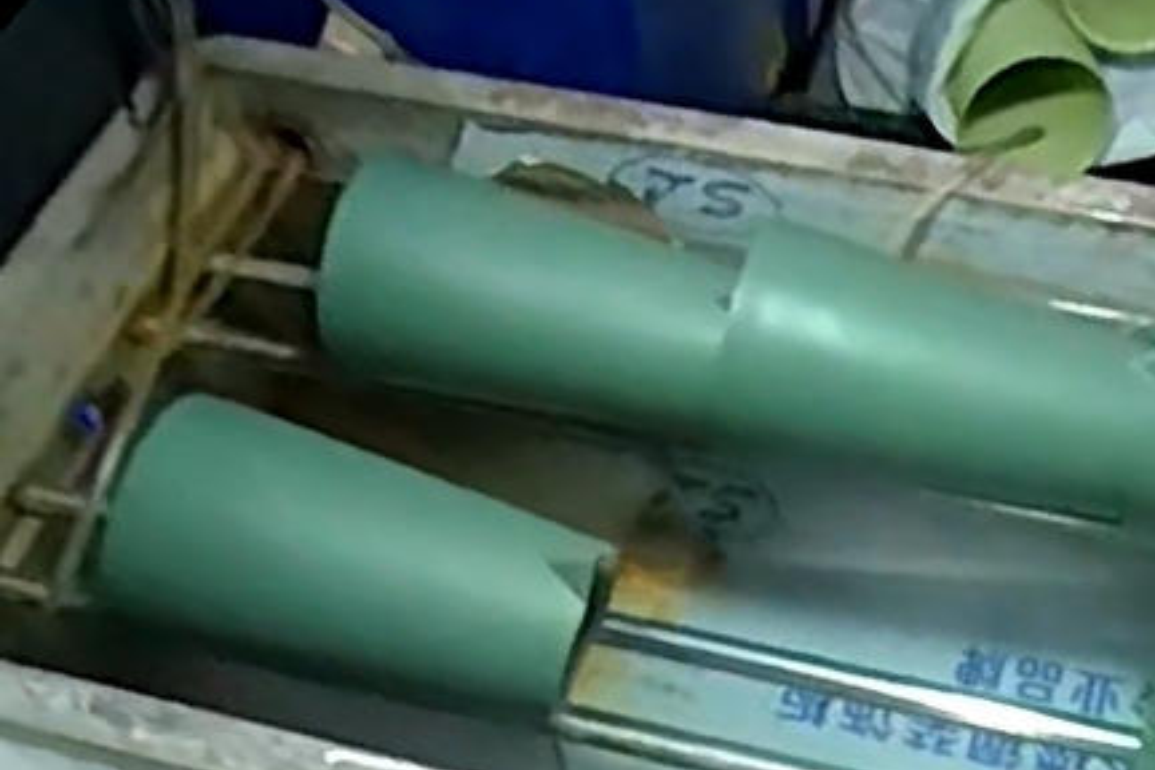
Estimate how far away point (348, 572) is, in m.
0.904
